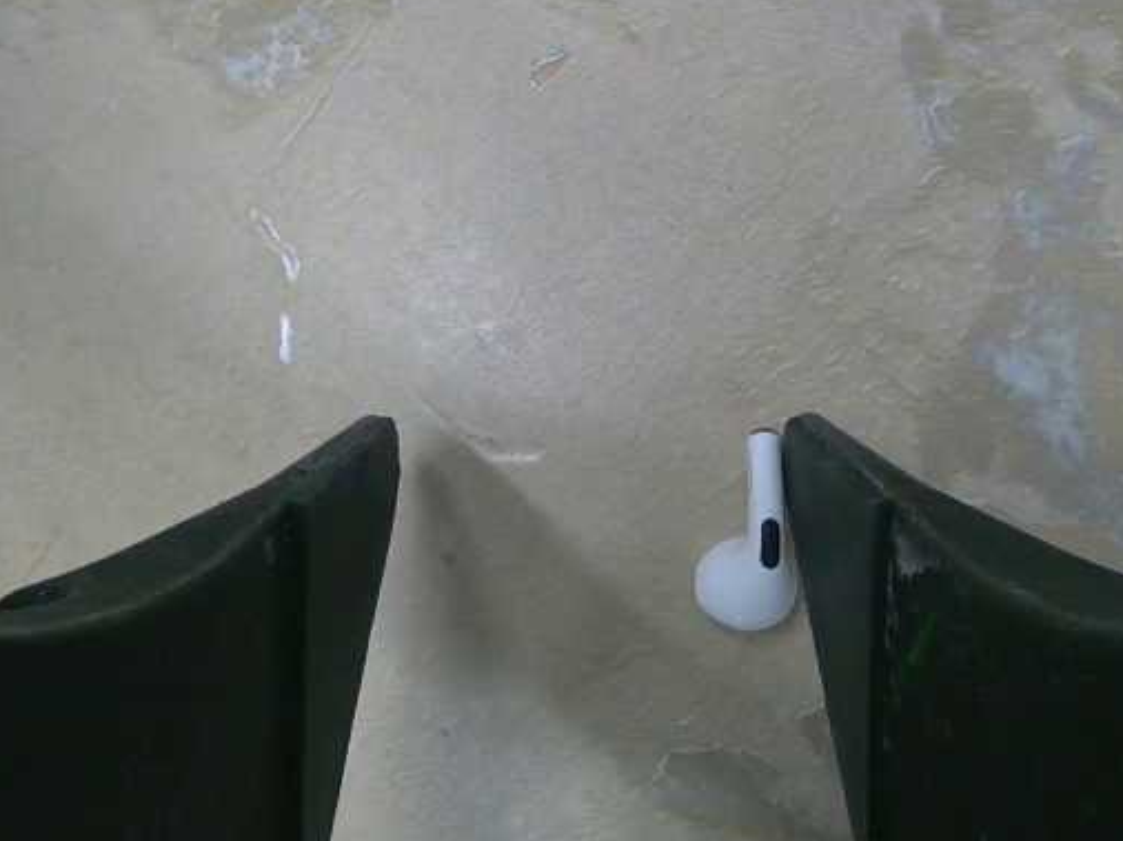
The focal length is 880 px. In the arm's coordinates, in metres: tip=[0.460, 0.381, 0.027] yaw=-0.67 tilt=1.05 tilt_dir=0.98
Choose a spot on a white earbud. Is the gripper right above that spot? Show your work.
White earbud: pixel (746, 578)
Going straight down, the gripper lands at: (598, 434)
Offset right in the picture ≈ 0.026 m
Offset up in the picture ≈ -0.025 m
Picture right, in the arm's axes = (cos(yaw), sin(yaw)) = (cos(-0.67), sin(-0.67)) = (0.784, -0.621)
Picture up, in the arm's axes = (-sin(yaw), cos(yaw)) = (0.621, 0.784)
Move = offset right × picture right + offset up × picture up = 0.026 × (0.784, -0.621) + (-0.025) × (0.621, 0.784) = (0.005, -0.036) m
New position = tip + move = (0.460, 0.381) + (0.005, -0.036) = (0.465, 0.345) m
Length of the move = √(0.005² + (-0.036)²) = 0.036 m
Lined up (within 0.02 m)? 0.036 ≥ 0.02, so no
